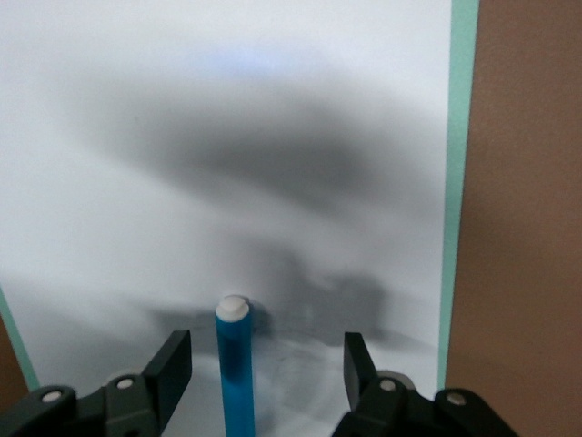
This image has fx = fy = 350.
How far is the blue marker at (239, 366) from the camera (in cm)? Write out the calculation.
Actual size ≈ 1.5 cm
Opposite edges: (220, 368), (252, 365)
Size in pixels = √((252 - 220)² + (368 - 365)²) = 32 px
Depth = focal length × actual size / size in pixels = 350 × 1.5 / 32 = 16.4 cm
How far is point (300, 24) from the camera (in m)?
0.131
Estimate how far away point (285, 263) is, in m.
0.161
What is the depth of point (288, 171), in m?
0.148
